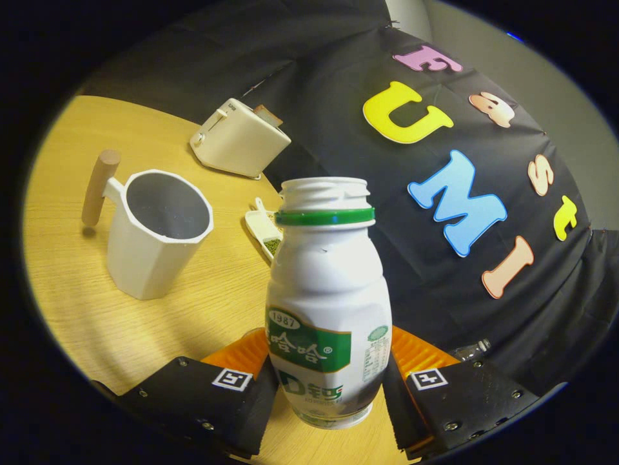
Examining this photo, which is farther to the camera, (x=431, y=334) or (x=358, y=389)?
(x=431, y=334)

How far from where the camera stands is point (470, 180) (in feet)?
1.916

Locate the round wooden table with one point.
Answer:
[77, 303]

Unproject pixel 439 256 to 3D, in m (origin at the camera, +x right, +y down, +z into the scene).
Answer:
(0.449, 0.094, 0.632)

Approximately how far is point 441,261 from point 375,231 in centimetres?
27.0

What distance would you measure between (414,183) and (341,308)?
0.716m

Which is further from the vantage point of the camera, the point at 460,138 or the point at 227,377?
the point at 460,138

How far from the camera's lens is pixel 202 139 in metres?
0.376

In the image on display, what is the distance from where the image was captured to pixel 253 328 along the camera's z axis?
0.228 meters

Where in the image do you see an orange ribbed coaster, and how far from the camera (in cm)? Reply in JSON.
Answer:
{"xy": [422, 352], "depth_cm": 8.4}

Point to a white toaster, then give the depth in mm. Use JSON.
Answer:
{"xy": [238, 139], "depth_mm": 398}

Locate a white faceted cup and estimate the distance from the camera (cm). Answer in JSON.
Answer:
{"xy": [157, 236], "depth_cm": 10.0}

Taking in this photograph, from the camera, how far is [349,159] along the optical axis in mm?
712

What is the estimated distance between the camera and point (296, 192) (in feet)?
0.260

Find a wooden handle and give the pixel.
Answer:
(99, 186)

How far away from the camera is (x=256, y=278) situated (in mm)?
316

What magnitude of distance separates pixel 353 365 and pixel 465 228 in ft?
2.467

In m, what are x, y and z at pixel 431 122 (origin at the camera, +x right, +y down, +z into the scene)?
(0.453, -0.503, 0.615)

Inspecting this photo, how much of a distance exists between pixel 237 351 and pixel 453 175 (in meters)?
0.814

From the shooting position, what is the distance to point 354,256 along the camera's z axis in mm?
76

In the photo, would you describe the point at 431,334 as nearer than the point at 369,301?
No

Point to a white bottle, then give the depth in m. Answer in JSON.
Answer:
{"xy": [328, 290], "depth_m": 0.071}

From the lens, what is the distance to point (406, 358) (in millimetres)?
81
